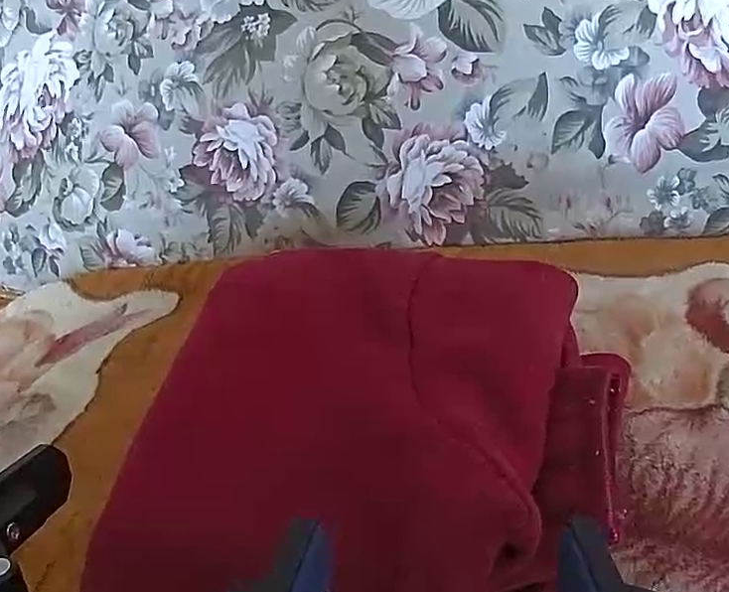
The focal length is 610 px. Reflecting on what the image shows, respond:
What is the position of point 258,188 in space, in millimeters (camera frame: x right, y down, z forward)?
(-84, -86, 476)

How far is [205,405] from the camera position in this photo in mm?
245

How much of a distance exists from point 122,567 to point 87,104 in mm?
452

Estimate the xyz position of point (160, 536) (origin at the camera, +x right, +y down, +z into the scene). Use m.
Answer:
(-0.075, 0.083, 0.200)

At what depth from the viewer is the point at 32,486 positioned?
14.5 cm

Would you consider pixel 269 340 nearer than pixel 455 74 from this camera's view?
Yes

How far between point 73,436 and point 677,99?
454mm

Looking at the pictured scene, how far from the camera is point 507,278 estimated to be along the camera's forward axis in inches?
10.09

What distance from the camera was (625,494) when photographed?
0.22m

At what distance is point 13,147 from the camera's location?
541 mm

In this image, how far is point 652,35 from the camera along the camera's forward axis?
37.1cm

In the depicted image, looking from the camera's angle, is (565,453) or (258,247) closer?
(565,453)

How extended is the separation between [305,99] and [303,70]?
2.4cm

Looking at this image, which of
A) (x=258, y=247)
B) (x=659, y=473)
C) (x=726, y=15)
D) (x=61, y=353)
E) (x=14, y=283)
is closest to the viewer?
(x=659, y=473)

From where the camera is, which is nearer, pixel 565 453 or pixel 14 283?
pixel 565 453

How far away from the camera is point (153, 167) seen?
497 millimetres

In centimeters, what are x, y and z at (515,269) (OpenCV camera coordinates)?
(6.5, -1.2, 26.1)

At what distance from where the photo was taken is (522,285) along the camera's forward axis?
0.25 meters

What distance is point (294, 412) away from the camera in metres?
0.22

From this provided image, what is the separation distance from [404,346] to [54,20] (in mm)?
518

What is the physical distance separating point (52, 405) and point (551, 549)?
35.3 cm

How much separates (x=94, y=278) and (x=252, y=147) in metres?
0.19

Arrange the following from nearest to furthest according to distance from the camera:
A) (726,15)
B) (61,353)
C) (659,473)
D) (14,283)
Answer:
1. (659,473)
2. (726,15)
3. (61,353)
4. (14,283)
